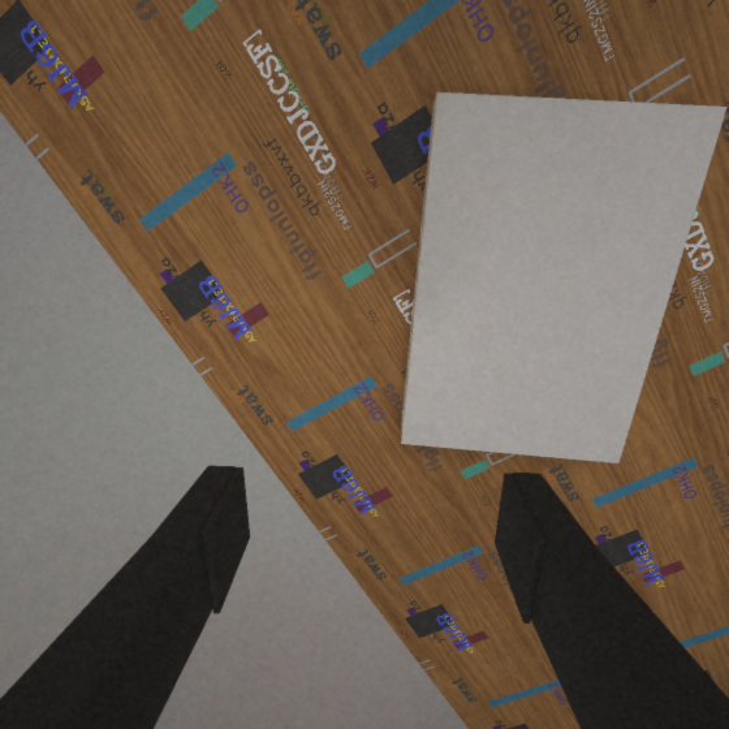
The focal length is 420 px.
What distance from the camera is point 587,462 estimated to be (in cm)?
29.9

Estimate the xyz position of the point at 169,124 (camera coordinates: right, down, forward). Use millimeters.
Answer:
(-113, -140, 247)

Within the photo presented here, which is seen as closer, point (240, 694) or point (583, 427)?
point (583, 427)

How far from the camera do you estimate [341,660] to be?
1539 mm

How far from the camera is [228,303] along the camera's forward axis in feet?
0.918

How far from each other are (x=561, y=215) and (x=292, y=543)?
1.372 metres

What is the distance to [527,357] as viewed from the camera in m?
0.252

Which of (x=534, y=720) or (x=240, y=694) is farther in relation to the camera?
(x=240, y=694)

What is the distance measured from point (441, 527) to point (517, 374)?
14.3cm

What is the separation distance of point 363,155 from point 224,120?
3.25 inches

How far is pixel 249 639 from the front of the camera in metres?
1.538

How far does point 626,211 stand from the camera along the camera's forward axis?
8.75 inches

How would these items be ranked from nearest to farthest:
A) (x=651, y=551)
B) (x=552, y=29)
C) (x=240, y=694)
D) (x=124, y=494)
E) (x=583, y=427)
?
(x=552, y=29)
(x=583, y=427)
(x=651, y=551)
(x=124, y=494)
(x=240, y=694)

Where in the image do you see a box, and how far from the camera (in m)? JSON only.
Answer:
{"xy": [547, 268], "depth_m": 0.235}

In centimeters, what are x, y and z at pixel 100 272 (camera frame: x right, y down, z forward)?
(-70.0, -24.4, 112.4)

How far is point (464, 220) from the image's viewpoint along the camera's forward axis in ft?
0.753

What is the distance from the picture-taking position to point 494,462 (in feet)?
0.999

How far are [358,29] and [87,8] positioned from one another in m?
0.149
